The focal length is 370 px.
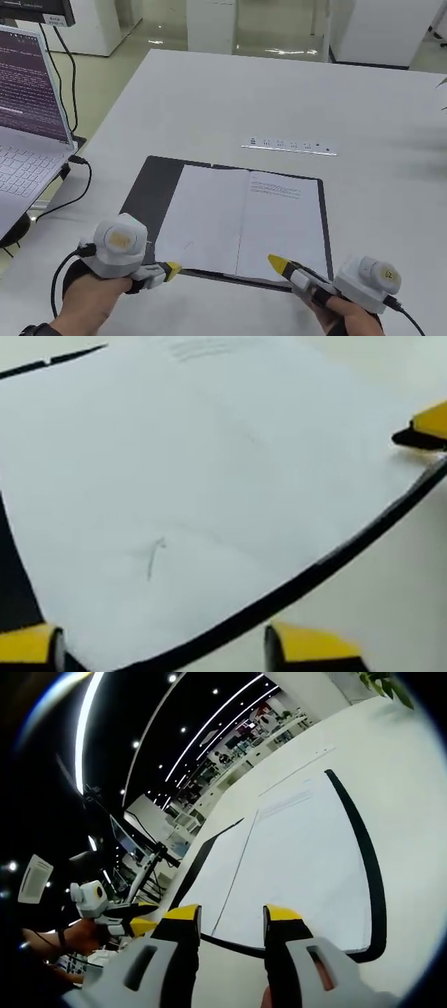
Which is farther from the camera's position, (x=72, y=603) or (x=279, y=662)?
(x=72, y=603)

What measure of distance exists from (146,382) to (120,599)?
208 mm

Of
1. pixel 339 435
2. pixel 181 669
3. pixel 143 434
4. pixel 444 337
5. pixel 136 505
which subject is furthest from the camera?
pixel 444 337

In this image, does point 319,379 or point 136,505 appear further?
point 319,379

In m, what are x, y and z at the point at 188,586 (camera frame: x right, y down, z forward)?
(-0.019, 0.046, 0.201)

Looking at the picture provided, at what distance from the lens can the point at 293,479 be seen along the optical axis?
0.26 m

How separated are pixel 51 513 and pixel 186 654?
0.399ft

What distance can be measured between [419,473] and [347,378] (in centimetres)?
15.0

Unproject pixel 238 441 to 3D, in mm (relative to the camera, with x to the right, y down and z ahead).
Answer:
(12, -49, 281)

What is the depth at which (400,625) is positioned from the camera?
0.21 metres

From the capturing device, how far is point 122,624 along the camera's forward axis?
0.592 ft

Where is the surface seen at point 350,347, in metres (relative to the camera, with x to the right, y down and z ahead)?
(0.188, -0.214, 0.463)

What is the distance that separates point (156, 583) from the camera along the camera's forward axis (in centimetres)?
19.9

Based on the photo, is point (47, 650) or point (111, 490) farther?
point (111, 490)

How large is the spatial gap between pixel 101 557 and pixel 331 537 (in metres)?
0.14

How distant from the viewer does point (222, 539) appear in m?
0.22

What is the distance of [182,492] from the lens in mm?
242

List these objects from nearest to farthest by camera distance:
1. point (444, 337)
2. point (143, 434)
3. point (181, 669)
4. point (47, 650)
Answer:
point (47, 650) → point (181, 669) → point (143, 434) → point (444, 337)

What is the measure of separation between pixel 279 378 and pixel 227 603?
0.792 feet

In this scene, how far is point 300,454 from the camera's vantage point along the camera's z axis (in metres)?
0.28

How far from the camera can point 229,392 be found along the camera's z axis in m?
0.32

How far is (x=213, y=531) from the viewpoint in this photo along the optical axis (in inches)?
8.91

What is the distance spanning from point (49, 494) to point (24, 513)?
2.2 cm
